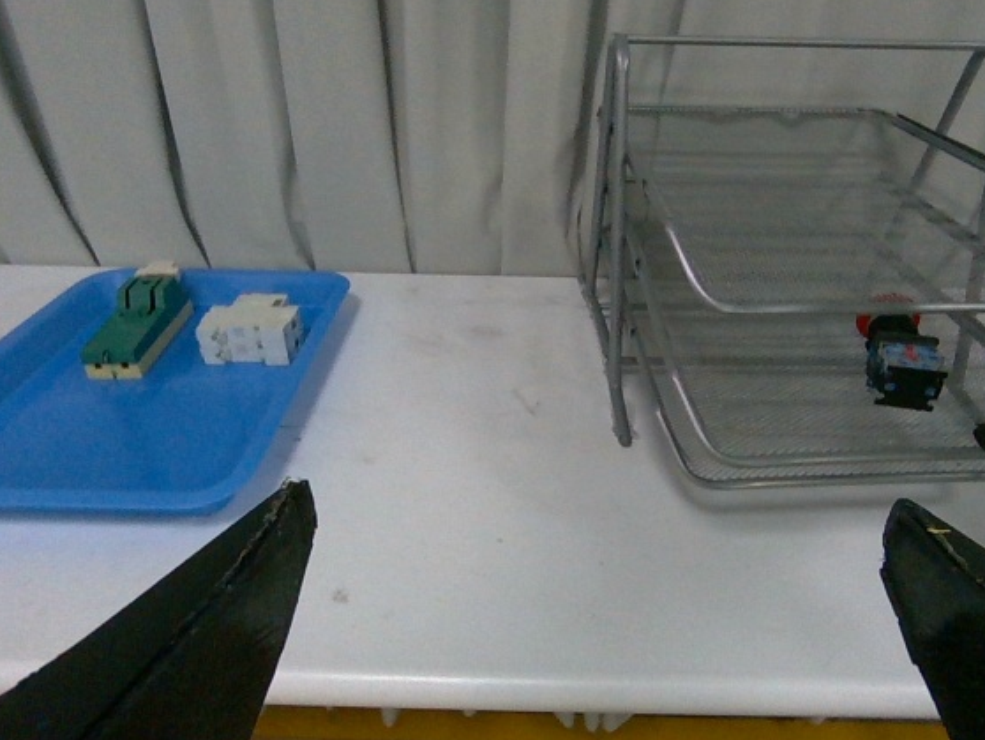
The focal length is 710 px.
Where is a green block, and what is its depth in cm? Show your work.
Location: (135, 322)
Opposite edges: (96, 378), (177, 275)
Span in the image = √((177 - 96)² + (378 - 275)²) = 131 px
Physical span ≈ 11.6 cm
Depth = focal length · physical span / span in the image = 710 · 11.6 / 131 = 62.9 cm
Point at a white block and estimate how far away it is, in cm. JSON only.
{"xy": [249, 329], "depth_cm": 56.5}
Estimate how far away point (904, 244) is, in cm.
64.2
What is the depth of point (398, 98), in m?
0.63
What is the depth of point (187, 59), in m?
0.60
